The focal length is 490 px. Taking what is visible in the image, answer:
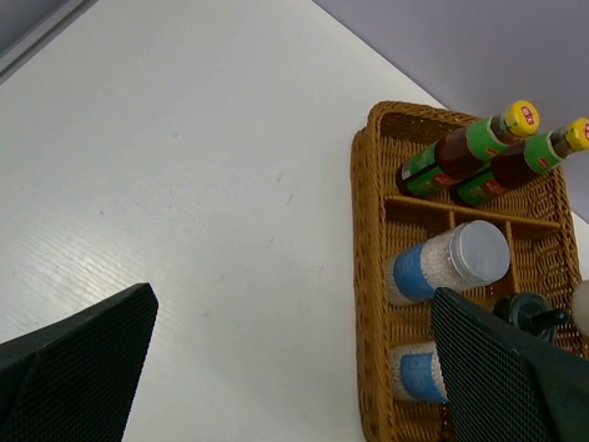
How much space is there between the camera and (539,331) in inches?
18.46

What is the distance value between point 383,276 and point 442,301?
0.37 m

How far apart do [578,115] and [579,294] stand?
227 mm

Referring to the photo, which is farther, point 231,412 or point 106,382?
point 231,412

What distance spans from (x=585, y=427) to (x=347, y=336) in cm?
47.3

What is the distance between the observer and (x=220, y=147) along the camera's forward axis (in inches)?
21.41

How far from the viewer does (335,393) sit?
0.50 meters

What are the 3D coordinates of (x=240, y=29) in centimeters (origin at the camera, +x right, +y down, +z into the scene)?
(-6.6, -23.3, 60.2)

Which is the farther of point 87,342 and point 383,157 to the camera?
point 383,157

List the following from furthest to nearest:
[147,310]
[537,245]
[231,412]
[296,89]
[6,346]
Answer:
[537,245] → [296,89] → [231,412] → [147,310] → [6,346]

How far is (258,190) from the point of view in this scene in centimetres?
54.4

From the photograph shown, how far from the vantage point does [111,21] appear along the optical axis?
0.55 m

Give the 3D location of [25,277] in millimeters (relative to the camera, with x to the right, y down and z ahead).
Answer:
(-239, 51, 438)

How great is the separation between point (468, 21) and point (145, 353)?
1.876ft

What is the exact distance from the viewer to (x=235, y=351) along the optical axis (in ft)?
1.57

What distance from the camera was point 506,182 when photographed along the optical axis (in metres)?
0.56

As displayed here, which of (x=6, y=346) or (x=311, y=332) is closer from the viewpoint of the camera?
(x=6, y=346)

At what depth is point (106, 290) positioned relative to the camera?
457 mm

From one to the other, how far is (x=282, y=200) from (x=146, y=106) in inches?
6.94

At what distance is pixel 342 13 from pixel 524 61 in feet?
0.79

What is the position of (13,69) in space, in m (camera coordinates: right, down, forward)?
(-0.281, -0.151, 0.498)

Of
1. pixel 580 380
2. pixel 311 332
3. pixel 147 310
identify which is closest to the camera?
pixel 580 380

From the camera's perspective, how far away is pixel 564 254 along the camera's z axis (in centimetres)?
60.8
